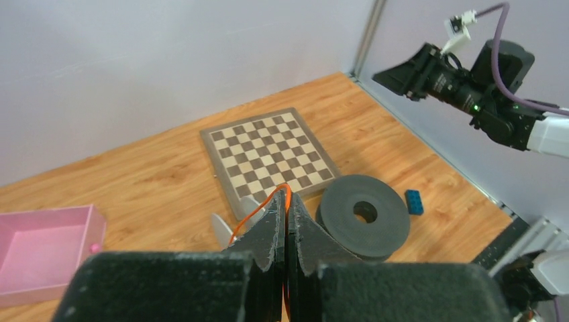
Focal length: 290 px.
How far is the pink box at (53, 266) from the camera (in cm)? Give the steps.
True size: about 16.7 cm
Opposite edges: (48, 210), (56, 298)
Size in pixels = sqrt((56 - 48)^2 + (298 - 210)^2) = 88 px
Distance from the camera = focal length * true size / size in pixels = 290 * 16.7 / 88 = 55.0 cm
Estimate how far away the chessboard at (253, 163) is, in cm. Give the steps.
True size: about 28.6 cm
Opposite edges: (217, 176), (317, 141)
Size in pixels = sqrt((317 - 217)^2 + (176 - 141)^2) = 106 px
Distance from the camera = focal length * true size / size in pixels = 290 * 28.6 / 106 = 78.2 cm
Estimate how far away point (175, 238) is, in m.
0.61
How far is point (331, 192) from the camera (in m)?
0.65
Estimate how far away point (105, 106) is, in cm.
64.4
